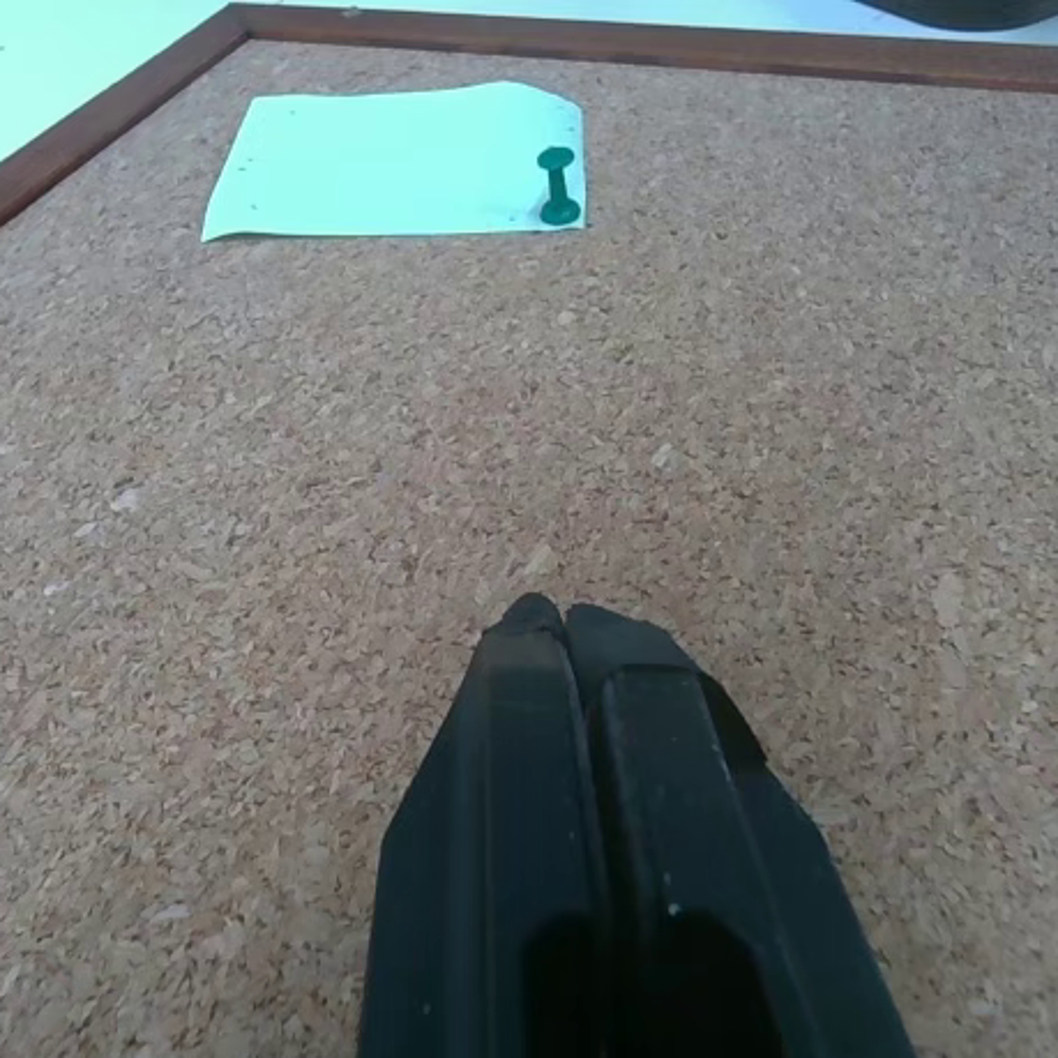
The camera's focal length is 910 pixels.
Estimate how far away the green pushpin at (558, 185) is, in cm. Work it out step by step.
Real span ≈ 1.6 cm
Endpoints: (557, 146), (560, 224)
Span in the image = √((560 − 557)² + (224 − 146)²) = 78 px
Depth = focal length × real span ÷ span in the image = 910 × 1.6 ÷ 78 = 18.7 cm
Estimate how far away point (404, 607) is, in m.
0.118
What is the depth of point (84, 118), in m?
0.225
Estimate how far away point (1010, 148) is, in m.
0.178
